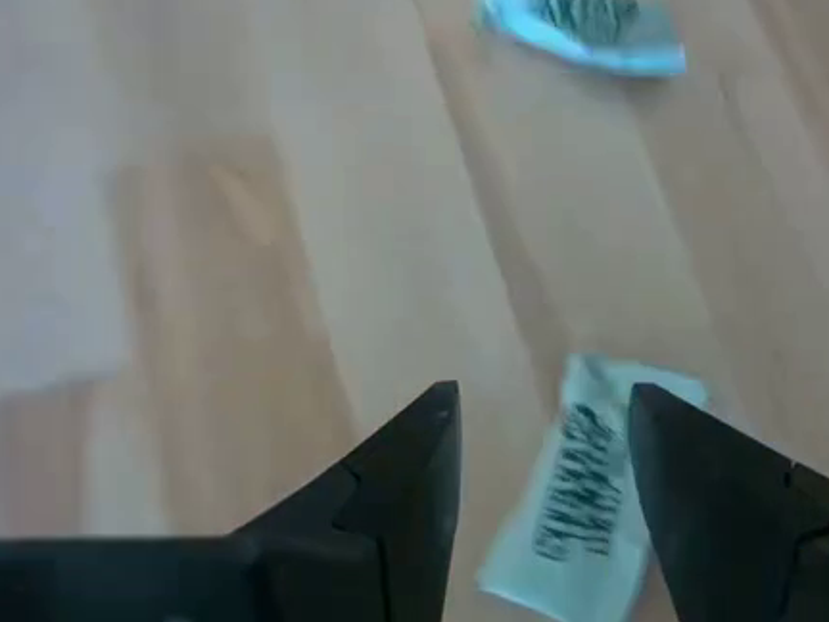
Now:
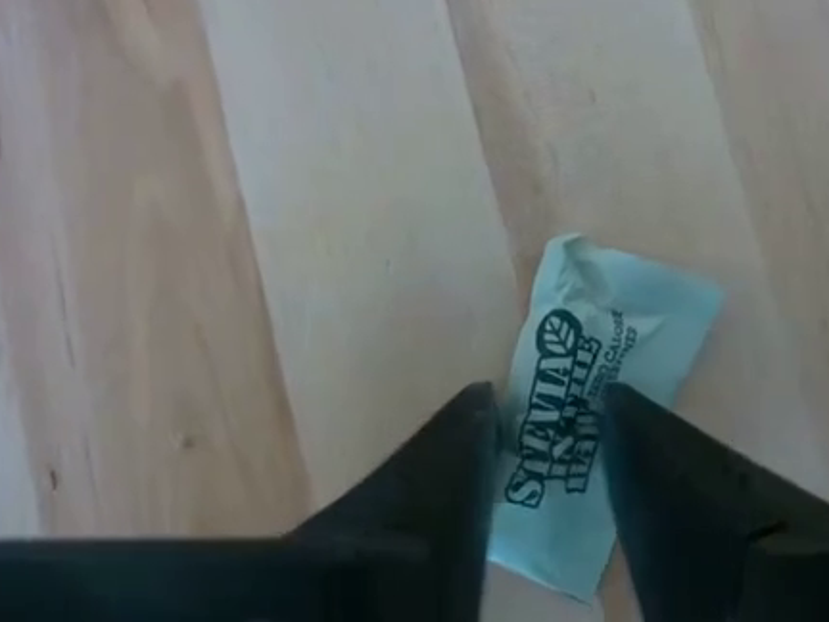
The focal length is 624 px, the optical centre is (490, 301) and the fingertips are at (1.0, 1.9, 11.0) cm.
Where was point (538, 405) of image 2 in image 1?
[562, 477]
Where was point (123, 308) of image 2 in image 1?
[240, 419]
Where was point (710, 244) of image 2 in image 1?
[689, 356]
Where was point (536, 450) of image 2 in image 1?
[560, 513]
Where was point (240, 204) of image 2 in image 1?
[325, 334]
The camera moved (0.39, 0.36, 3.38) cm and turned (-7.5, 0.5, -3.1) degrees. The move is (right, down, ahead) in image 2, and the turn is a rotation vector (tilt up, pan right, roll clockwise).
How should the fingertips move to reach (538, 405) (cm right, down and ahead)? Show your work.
Match in image 1: (562, 477)
Lens distortion: small
Corrected for the turn = (562, 477) rotated by (7.5, -0.5, 3.1) degrees = (547, 395)
Parallax in y = 395 − 405 = -10 px
Pixels from centre = 395 − 301 = 94 px
Depth = (focal length × move down − pixels from centre × move ahead) / parallax = (624 × 0.36 − 94 × 3.38) / (-10) = (224.64 − 317.72) / (-10) = -93.08 / (-10) = 9.3 cm
Right of the camera = (x − centre x) × depth / focal length = (538 − 490) × 9.3 / 624 = 0.7 cm
Down from the camera = (y − centre y) × depth / focal length = (405 − 301) × 9.3 / 624 = 1.6 cm
From the fingertips = (right, down, depth) − fingertips = (0.7, 1.6, 9.3) − (1.0, 1.9, 11.0) = (-0.3, -0.3, -1.7) cm
Between the fingers? yes
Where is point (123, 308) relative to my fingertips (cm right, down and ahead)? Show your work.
Match in image 1: (240, 419)
Lens distortion: small
Corrected for the turn = (240, 419) rotated by (7.5, -0.5, 3.1) degrees = (234, 323)
Parallax in x = 234 − 123 = 111 px
Pixels from centre = 234 − 490 = -256 px
Depth = (focal length × move right − pixels from centre × move ahead) / parallax = (624 × 0.39 − (-256) × 3.38) / 111 = (243.36 − (-865.28)) / 111 = 1108.64 / 111 = 10.0 cm
Right of the camera = (x − centre x) × depth / focal length = (123 − 490) × 10.0 / 624 = -5.9 cm
Down from the camera = (y − centre y) × depth / focal length = (308 − 301) × 10.0 / 624 = 0.1 cm
From the fingertips = (right, down, depth) − fingertips = (-5.9, 0.1, 10.0) − (1.0, 1.9, 11.0) = (-6.9, -1.8, -1.0) cm
Between the fingers? no
